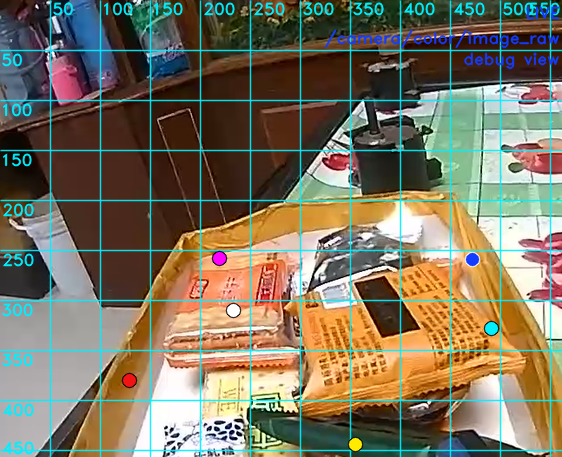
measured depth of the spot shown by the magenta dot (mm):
352
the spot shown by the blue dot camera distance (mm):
287
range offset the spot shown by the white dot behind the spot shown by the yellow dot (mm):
111
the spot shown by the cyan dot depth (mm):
183
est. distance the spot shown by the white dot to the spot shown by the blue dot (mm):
136
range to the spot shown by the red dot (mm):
254
